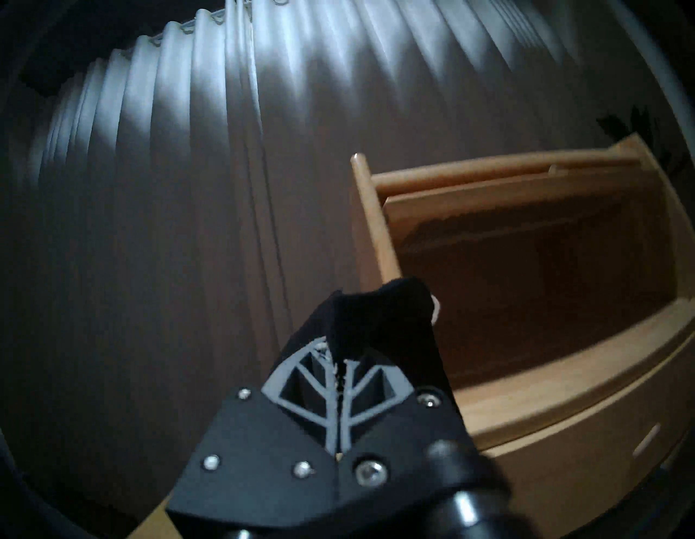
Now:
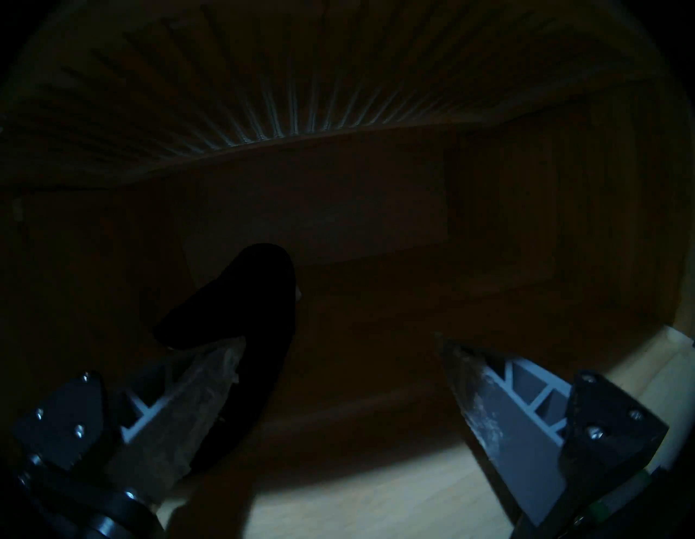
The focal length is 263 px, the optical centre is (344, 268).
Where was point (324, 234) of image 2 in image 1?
[467, 300]
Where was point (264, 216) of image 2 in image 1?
[430, 289]
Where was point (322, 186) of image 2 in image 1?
[465, 270]
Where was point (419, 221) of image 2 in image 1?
[525, 289]
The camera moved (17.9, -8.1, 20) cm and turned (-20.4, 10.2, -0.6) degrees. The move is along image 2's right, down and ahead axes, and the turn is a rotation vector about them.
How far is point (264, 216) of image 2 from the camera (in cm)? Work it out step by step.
Match in image 1: (430, 289)
Lens distortion: small
With the camera's turn undone = (430, 289) rotated by (20.4, -10.2, 0.6) degrees = (382, 195)
Disparity in x = 382 − 264 = 118 px
Pixels from centre = 382 − 344 = 38 px
Depth = (focal length × move right − pixels from centre × move ahead) / disparity = (263 × 17.9 − 38 × 20) / 118 = (4707.7 − 760) / 118 = 3947.7 / 118 = 33.5 cm
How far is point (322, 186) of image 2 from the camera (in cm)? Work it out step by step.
Match in image 1: (465, 270)
Lens distortion: small
With the camera's turn undone = (465, 270) rotated by (20.4, -10.2, 0.6) degrees = (418, 176)
Disparity in x = 418 − 322 = 96 px
Pixels from centre = 418 − 344 = 74 px
Depth = (focal length × move right − pixels from centre × move ahead) / disparity = (263 × 17.9 − 74 × 20) / 96 = (4707.7 − 1480) / 96 = 3227.7 / 96 = 33.6 cm
